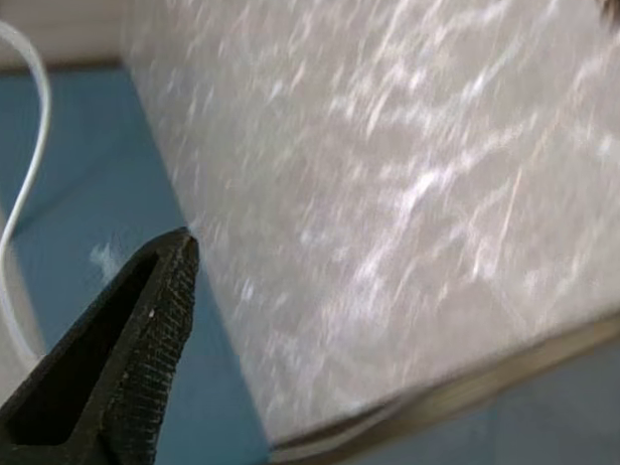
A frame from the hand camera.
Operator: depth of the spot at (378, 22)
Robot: Somewhere near 31.2 centimetres.
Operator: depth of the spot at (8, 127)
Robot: Somewhere near 74.7 centimetres.
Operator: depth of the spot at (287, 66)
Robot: Somewhere near 41.6 centimetres.
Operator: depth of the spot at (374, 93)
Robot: Somewhere near 33.1 centimetres.
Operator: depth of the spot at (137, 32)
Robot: Somewhere near 74.2 centimetres.
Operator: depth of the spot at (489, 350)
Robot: Somewhere near 29.4 centimetres.
